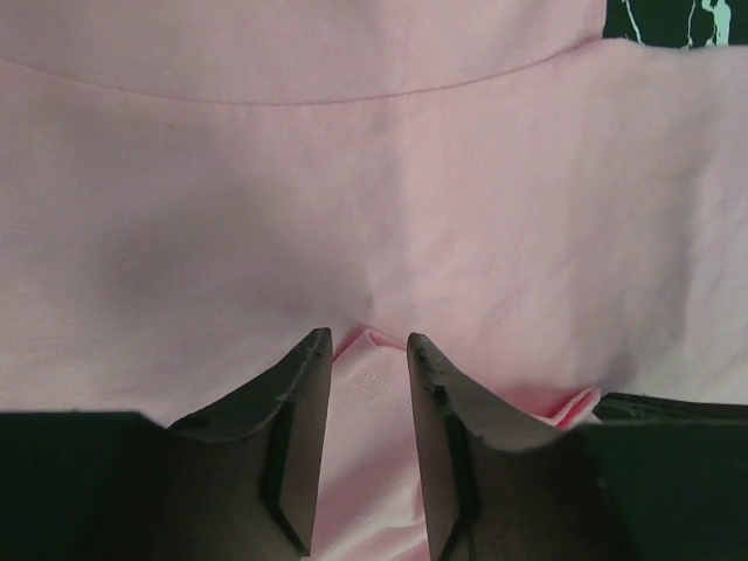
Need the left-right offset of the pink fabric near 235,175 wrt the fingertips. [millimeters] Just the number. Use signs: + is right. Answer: -42
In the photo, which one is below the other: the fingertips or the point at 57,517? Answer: the point at 57,517
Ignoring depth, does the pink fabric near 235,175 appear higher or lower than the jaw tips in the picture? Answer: higher
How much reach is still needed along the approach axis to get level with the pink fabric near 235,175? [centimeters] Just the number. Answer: 3
